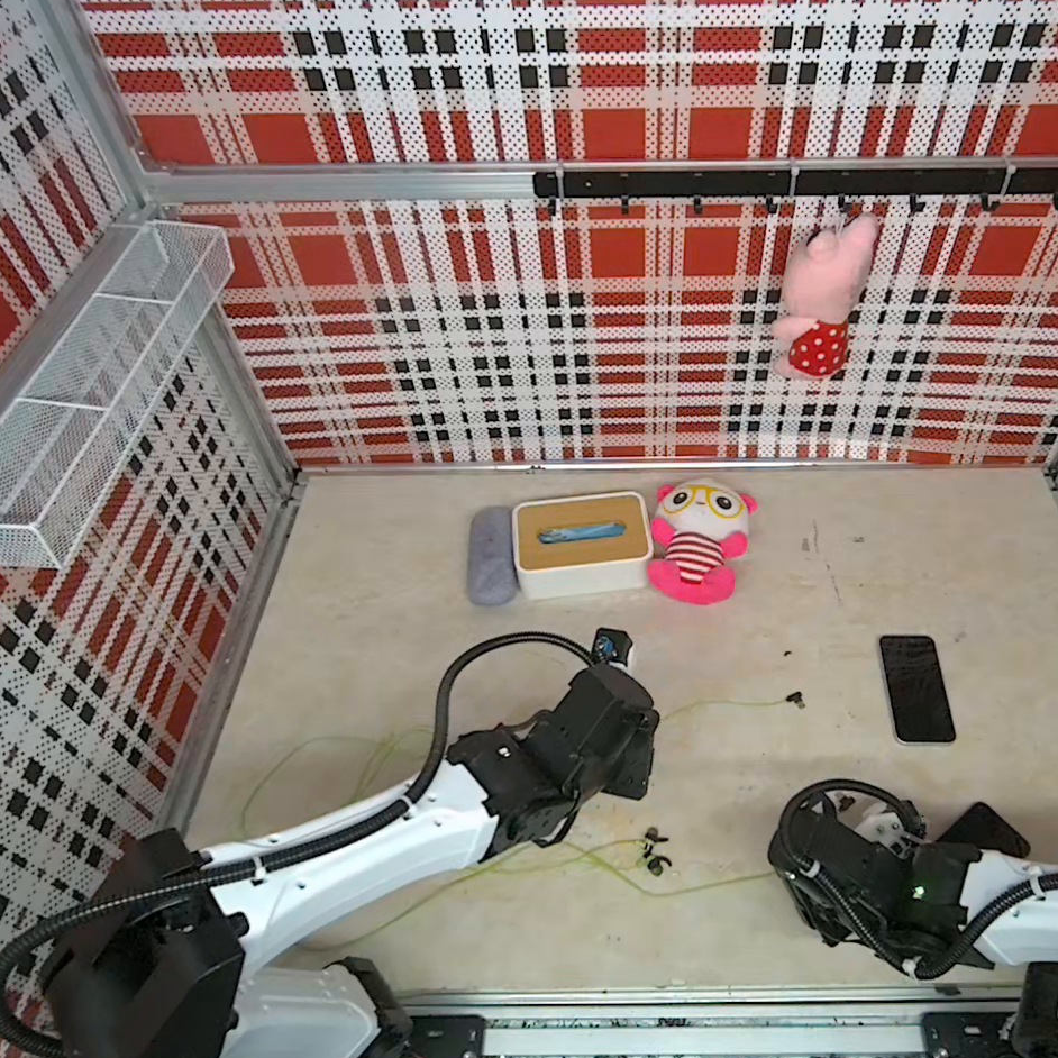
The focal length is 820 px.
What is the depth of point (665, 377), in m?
1.176
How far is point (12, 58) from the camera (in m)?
0.752
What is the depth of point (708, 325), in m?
1.104
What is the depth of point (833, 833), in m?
0.650
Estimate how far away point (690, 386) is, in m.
1.184
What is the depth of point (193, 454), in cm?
105.4
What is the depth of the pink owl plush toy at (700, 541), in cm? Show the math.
Edges: (695, 606), (706, 476)
Physical span ≈ 18.0 cm
Apparent span = √((706 − 695)² + (606 − 476)²) = 130 px
Distance = focal length × physical span / apparent span = 820 × 18.0 / 130 = 113.5 cm
